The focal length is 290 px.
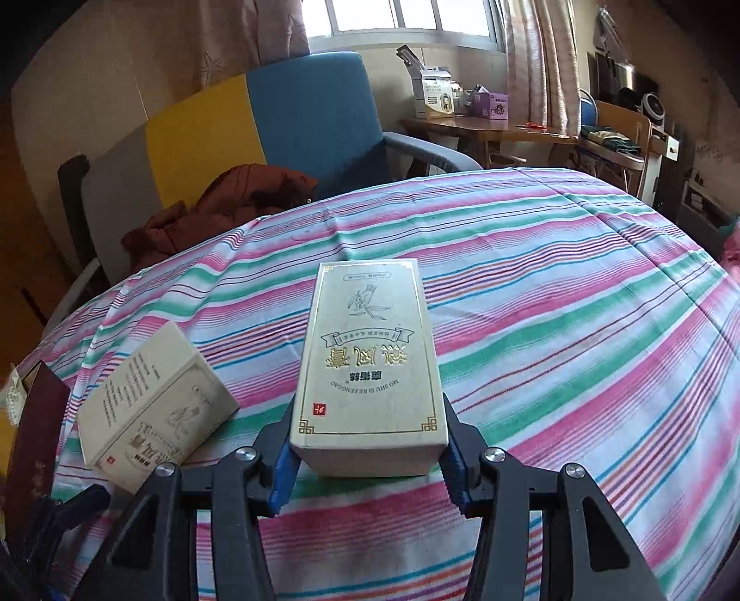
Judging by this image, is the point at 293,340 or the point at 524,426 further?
the point at 293,340

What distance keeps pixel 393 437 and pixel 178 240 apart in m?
0.570

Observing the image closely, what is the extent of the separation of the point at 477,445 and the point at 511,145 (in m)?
1.176

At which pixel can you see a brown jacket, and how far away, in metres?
[222, 213], 0.522 metres

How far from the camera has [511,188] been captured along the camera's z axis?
324 mm

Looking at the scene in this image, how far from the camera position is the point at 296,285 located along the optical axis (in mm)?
229

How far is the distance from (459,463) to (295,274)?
20.8cm

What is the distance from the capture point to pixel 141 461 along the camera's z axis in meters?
0.101

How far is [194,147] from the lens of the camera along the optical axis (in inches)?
24.26

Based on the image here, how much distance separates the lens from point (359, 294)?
12.6cm

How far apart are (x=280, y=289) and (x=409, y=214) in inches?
6.25

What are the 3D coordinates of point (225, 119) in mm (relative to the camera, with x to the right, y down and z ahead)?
(-425, -607, 604)

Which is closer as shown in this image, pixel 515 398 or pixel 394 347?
pixel 394 347

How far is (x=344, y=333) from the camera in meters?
0.111

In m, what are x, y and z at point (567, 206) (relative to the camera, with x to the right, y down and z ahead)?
(0.255, -0.151, 0.277)

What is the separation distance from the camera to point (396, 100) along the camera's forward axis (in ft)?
2.930

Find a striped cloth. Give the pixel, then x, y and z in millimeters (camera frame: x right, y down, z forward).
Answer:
[578, 323], at (141, -1, 154)

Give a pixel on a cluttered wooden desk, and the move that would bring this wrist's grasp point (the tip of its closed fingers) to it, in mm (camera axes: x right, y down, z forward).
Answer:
(486, 130), offset (319, -565, 466)

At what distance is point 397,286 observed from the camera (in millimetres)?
128

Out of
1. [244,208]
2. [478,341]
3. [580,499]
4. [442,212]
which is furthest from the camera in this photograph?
[244,208]
